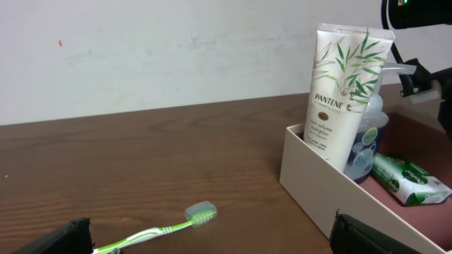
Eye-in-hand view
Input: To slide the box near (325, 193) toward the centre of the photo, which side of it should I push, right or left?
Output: Right
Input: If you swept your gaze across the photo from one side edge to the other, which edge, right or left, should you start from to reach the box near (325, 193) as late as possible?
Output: Left
